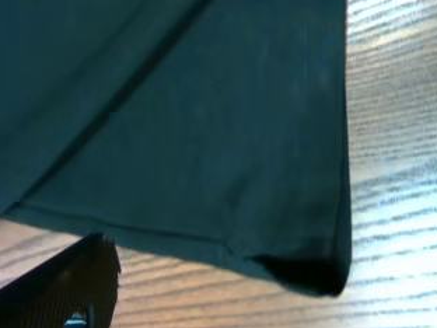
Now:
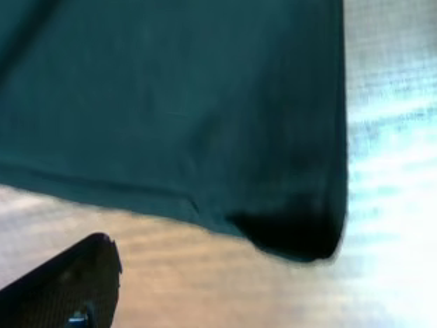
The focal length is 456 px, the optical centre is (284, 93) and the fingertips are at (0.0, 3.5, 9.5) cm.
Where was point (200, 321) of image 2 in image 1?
out of view
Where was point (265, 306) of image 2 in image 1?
out of view
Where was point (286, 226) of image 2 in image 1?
[302, 264]
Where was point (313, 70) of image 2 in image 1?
[323, 141]
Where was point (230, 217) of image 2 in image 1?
[257, 258]
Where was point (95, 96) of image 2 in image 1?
[155, 159]
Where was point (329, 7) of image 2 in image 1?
[335, 94]
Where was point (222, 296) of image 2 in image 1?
out of view
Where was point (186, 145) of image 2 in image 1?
[223, 200]
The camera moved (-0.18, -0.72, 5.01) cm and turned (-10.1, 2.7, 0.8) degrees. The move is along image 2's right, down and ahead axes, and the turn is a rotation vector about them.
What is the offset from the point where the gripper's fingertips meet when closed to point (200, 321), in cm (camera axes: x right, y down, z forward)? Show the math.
Same point in image 1: out of view, so can't triangulate
Depth ≈ 22.4 cm
Right of the camera = (x - centre x) * depth / focal length = (200 - 284) * 22.4 / 456 = -4.1 cm
Down from the camera = (y - centre y) * depth / focal length = (321 - 93) * 22.4 / 456 = 11.2 cm
Offset = (right, down, depth) - fingertips = (-4.1, 11.2, 22.4) - (0.0, 3.5, 9.5) = (-4.1, 7.7, 12.9) cm
Is that point where the fingertips would close? no
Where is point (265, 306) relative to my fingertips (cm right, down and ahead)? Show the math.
Same point in image 1: out of view, so can't triangulate
Depth ≈ 20.4 cm
Right of the camera = (x - centre x) * depth / focal length = (265 - 284) * 20.4 / 456 = -0.8 cm
Down from the camera = (y - centre y) * depth / focal length = (306 - 93) * 20.4 / 456 = 9.5 cm
Offset = (right, down, depth) - fingertips = (-0.8, 9.5, 20.4) - (0.0, 3.5, 9.5) = (-0.8, 6.0, 10.9) cm
Is that point where the fingertips would close? no
